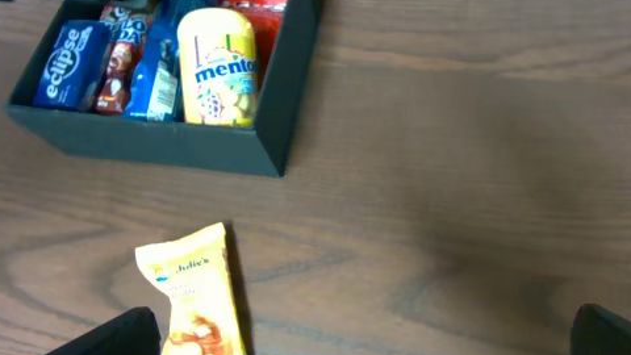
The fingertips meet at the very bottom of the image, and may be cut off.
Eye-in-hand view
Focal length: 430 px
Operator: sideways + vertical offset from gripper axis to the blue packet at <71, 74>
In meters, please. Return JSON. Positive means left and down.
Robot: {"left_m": 0.224, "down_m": -0.012}
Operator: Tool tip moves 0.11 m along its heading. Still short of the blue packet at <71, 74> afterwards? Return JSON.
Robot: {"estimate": true}
